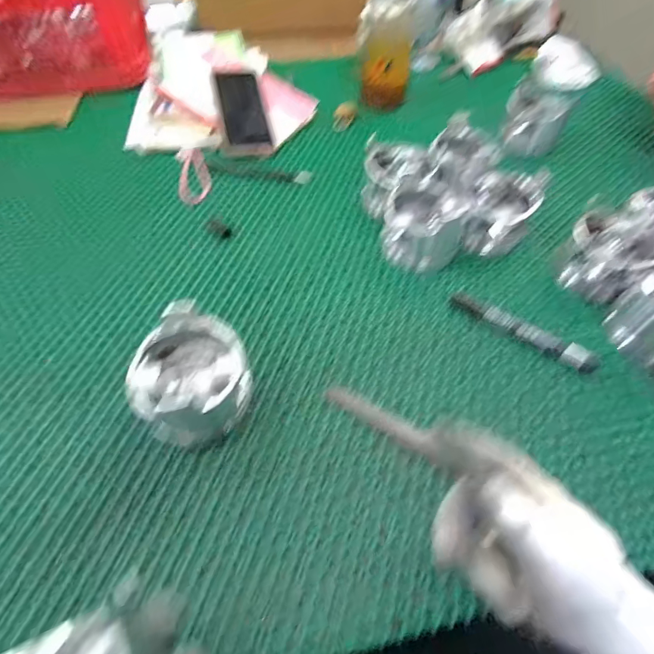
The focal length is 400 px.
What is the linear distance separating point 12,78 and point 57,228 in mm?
326

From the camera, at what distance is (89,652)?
16.9 centimetres

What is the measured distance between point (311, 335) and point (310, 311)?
0.031m

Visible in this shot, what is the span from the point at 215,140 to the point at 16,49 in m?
0.352

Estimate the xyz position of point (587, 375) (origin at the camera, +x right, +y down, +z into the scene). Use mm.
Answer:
(240, 45, 367)

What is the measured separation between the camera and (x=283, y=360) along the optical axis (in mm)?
381

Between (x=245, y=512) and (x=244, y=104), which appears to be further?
(x=244, y=104)

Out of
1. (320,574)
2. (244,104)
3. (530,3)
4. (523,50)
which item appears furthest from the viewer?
(523,50)

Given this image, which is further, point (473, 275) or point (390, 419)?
point (473, 275)

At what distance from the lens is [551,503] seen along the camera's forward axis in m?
0.236

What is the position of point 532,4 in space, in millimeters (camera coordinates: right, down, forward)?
(369, -578, 715)

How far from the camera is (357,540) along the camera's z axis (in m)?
0.293

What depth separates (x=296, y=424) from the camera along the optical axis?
34.6 cm

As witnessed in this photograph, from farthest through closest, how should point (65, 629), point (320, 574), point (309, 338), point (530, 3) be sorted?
point (530, 3) > point (309, 338) > point (320, 574) > point (65, 629)

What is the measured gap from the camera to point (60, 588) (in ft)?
0.890

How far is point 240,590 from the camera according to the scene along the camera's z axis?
0.896 feet

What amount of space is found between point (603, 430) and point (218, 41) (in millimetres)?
785

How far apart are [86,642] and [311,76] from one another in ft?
2.523

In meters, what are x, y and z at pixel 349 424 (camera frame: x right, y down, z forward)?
(0.020, 0.085, 0.345)

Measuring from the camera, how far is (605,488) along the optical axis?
0.314 meters

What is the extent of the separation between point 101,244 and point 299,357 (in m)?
0.302

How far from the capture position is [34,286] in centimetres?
44.9
